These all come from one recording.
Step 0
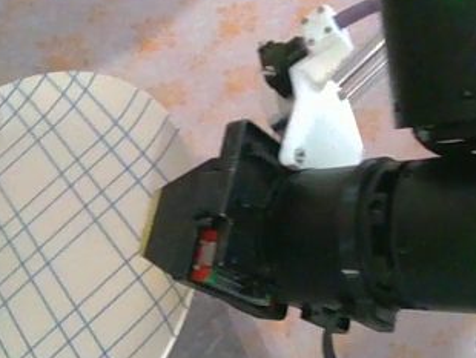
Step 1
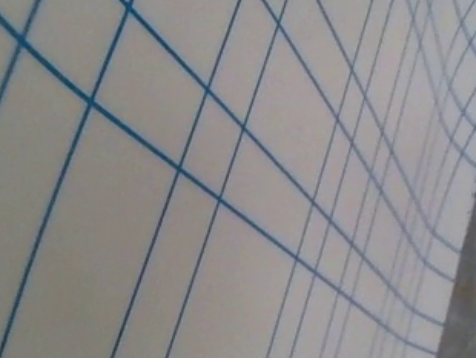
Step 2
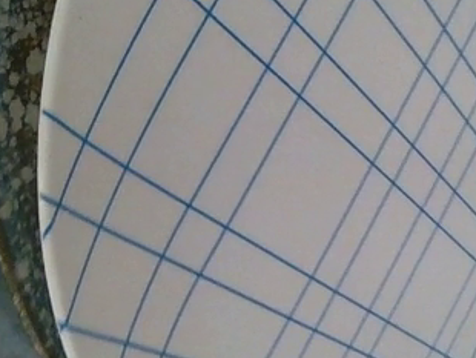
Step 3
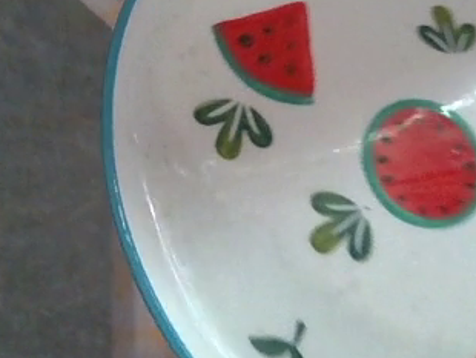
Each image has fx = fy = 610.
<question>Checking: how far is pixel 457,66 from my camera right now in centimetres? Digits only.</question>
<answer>19.1</answer>
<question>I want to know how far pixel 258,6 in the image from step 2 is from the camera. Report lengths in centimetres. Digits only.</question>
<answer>13.1</answer>
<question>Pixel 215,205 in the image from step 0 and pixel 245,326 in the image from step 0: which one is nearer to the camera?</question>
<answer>pixel 215,205 in the image from step 0</answer>
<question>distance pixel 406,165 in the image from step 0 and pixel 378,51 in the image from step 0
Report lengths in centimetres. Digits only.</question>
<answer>59.5</answer>
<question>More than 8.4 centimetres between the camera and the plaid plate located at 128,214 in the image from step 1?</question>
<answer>yes</answer>
